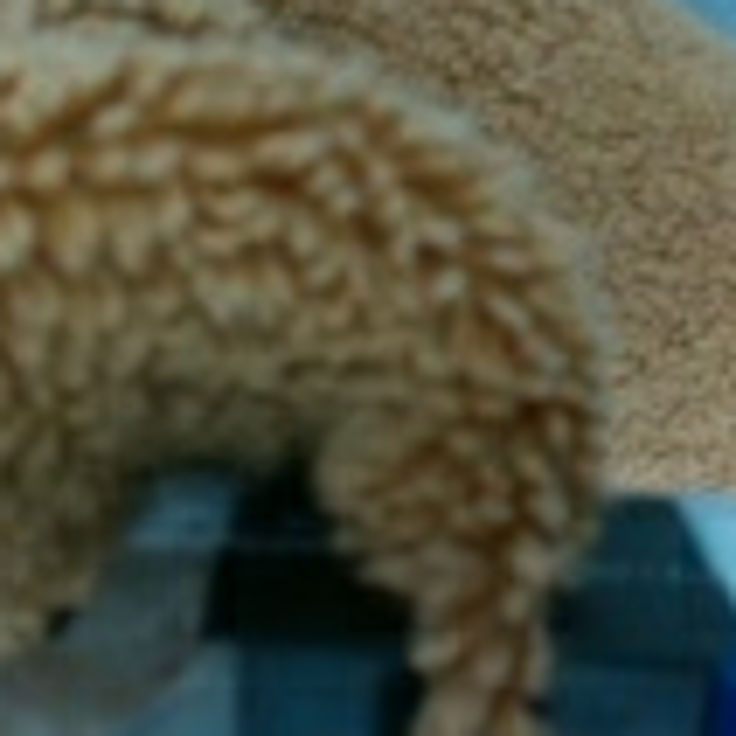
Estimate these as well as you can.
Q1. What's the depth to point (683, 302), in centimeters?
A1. I'd say 12.0 cm.

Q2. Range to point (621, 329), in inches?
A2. Roughly 4.7 in.

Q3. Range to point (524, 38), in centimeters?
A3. The depth is 10.7 cm.

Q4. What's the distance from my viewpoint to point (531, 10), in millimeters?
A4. Around 106 mm.

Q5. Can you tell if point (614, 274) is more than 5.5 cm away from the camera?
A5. yes

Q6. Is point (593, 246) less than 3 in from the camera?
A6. no

